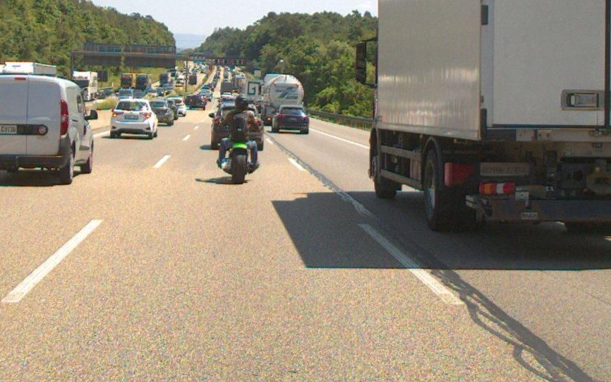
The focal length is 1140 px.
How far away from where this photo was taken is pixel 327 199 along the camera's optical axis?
722 inches

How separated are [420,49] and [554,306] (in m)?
6.83

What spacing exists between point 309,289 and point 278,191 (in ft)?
33.5

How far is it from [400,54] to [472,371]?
34.2 feet

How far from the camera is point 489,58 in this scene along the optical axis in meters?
11.3

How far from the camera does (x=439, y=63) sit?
13897 millimetres

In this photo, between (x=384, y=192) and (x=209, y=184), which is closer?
(x=384, y=192)

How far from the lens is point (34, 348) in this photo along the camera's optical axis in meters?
7.07

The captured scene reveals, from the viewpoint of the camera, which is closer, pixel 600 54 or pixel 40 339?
pixel 40 339

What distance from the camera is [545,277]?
10486 millimetres

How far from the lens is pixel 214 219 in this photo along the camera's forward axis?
1479 centimetres

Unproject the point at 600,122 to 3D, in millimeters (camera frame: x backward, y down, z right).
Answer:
(-11076, -634, 2845)

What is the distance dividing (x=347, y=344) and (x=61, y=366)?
1850 mm

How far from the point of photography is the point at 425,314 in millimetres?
8561

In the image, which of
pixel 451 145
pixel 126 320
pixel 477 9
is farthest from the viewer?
pixel 451 145

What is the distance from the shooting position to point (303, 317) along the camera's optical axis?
8266 mm

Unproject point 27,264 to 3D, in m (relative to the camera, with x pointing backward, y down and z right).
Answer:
(-10.61, 0.65, -2.59)

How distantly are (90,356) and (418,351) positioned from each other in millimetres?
2012

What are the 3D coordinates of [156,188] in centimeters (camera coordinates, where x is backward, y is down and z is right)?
(-1968, -5, -258)

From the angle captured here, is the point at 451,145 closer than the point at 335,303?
No

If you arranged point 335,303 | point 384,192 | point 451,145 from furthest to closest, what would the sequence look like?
1. point 384,192
2. point 451,145
3. point 335,303

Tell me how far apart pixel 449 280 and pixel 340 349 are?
3.13 metres

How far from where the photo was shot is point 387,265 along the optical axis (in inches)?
429
